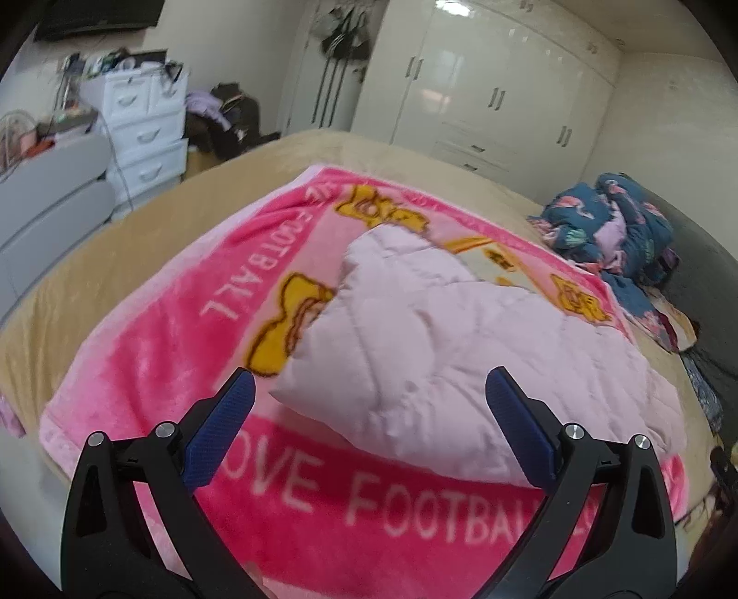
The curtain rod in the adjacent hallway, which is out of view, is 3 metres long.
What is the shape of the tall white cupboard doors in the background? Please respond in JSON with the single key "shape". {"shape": "rectangular"}
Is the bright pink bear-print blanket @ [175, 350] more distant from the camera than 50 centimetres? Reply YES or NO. NO
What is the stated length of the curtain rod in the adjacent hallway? 3 metres
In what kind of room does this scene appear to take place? The scene takes place in a bedroom.
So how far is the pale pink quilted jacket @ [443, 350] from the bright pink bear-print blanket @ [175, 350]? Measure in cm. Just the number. 26.2
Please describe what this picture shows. A pale pink quilted item lies on a bright pink blanket with lettering and yellow bear designs, spread over a bed, with white cupboards and drawers in the background and two gripper fingers in the foreground.
